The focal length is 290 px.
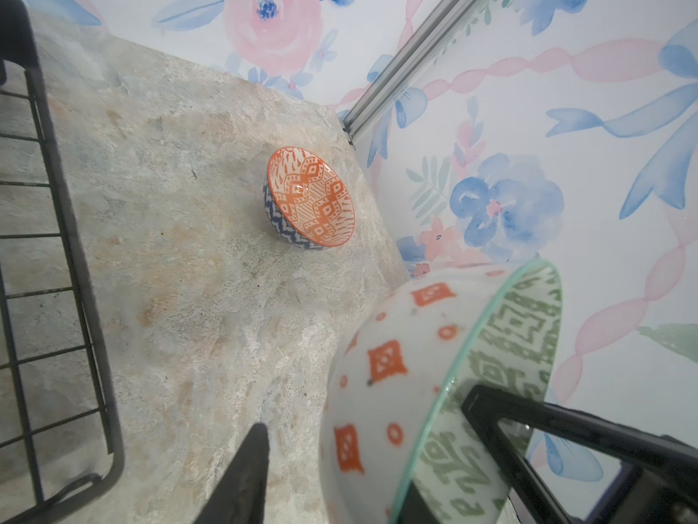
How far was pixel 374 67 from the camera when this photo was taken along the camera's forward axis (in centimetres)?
52.9

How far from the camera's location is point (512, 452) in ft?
0.46

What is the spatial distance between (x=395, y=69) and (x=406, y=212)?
233 mm

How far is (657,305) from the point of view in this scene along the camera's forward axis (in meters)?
0.39

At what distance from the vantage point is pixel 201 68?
1.174 feet

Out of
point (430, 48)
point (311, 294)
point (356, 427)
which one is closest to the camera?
point (356, 427)

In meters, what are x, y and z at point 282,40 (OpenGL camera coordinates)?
(-0.094, 0.286, -0.406)

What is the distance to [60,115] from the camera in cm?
22.1

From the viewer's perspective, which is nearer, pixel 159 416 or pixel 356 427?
pixel 356 427

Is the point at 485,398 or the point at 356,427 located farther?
the point at 485,398

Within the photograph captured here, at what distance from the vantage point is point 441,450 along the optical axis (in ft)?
0.48

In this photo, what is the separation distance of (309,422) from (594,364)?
0.39 meters

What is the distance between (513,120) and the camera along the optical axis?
1.508 ft

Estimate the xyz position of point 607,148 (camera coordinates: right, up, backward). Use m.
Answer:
(0.312, 0.129, -0.402)

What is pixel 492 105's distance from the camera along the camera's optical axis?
474 mm

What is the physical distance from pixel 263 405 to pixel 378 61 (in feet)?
1.74

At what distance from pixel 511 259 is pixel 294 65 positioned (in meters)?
0.43
